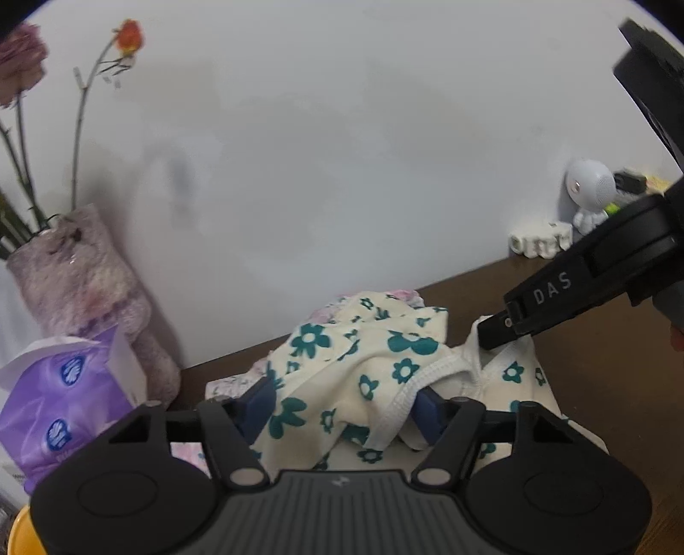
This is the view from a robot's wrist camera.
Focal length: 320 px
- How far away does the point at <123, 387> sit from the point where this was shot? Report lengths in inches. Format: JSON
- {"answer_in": 7.1}
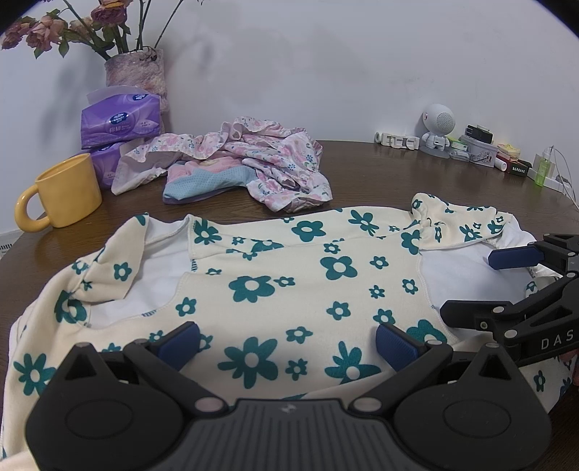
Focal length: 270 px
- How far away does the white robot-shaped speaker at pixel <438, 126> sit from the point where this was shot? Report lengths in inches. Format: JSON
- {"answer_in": 20.1}
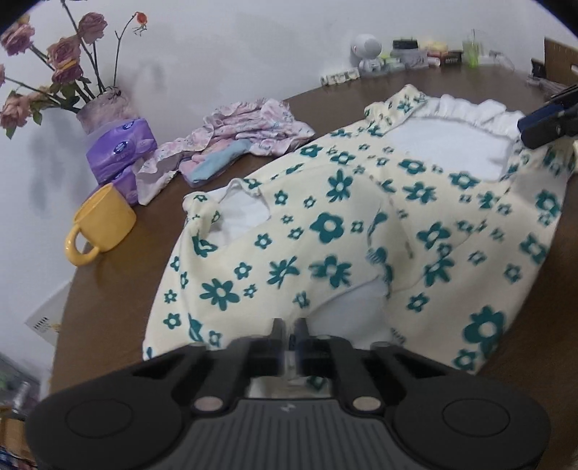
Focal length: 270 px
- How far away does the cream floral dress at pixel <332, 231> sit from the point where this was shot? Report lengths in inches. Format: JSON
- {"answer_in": 8.5}
